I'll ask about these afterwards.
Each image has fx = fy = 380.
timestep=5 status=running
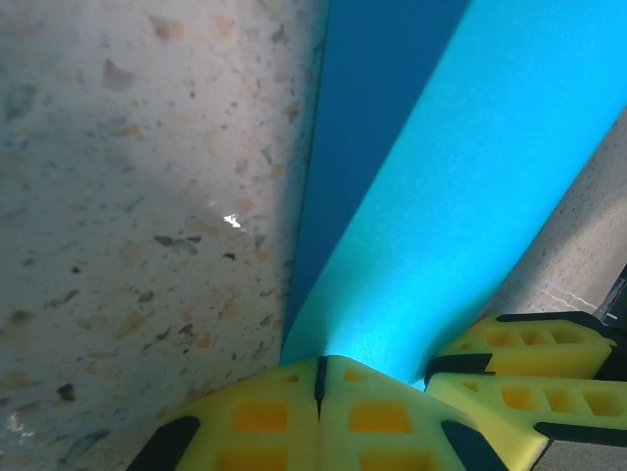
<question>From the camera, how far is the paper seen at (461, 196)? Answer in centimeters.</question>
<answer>roughly 10 cm</answer>
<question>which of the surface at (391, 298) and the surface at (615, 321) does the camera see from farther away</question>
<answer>the surface at (615, 321)</answer>
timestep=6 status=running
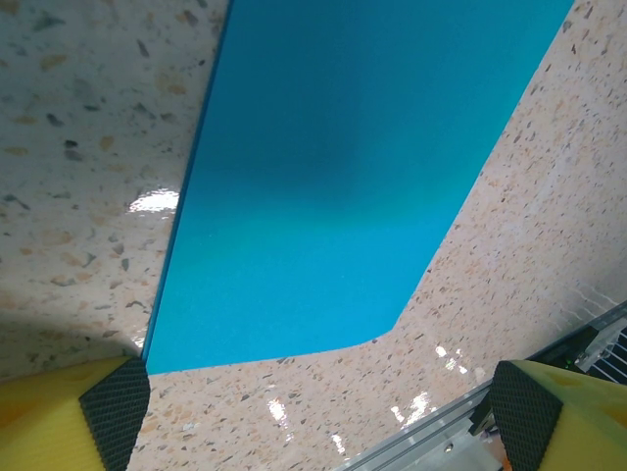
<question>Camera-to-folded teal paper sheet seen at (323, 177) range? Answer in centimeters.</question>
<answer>roughly 9 cm</answer>
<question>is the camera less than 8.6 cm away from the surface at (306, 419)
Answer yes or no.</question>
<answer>no</answer>
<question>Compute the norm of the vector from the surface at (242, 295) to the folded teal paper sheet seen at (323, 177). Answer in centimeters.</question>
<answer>roughly 4 cm</answer>
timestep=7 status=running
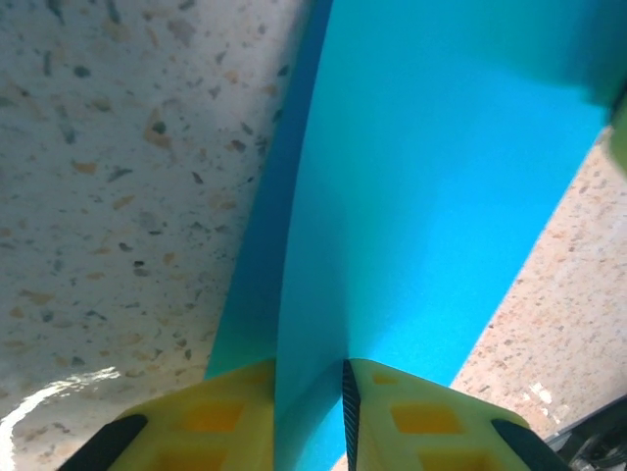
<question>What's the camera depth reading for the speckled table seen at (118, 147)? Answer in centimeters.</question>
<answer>roughly 6 cm</answer>
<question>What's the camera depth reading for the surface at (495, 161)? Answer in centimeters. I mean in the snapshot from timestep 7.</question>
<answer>roughly 9 cm</answer>
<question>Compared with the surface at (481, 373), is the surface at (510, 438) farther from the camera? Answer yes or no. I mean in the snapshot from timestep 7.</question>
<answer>no</answer>
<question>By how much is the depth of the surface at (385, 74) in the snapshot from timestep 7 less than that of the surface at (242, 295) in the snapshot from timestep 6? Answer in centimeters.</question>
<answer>3 cm</answer>
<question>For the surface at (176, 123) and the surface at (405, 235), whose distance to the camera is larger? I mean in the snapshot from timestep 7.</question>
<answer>the surface at (405, 235)</answer>
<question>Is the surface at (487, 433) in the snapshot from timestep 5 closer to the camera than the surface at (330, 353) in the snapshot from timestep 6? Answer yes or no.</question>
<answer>yes</answer>
